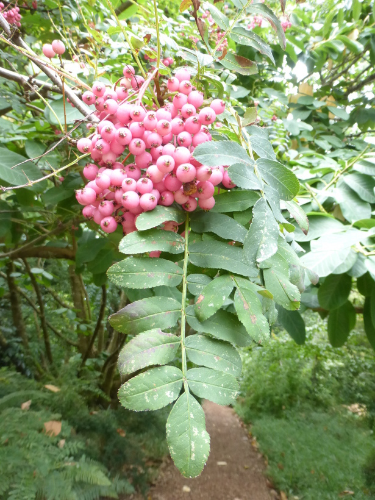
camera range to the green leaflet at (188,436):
17.0 centimeters.
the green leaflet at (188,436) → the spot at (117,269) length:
8.6 centimeters.
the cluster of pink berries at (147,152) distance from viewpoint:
23.4 centimeters.
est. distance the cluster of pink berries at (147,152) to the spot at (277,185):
7.7 centimeters.
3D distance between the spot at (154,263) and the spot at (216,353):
5.7 centimeters.
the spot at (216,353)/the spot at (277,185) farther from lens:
The spot at (277,185).
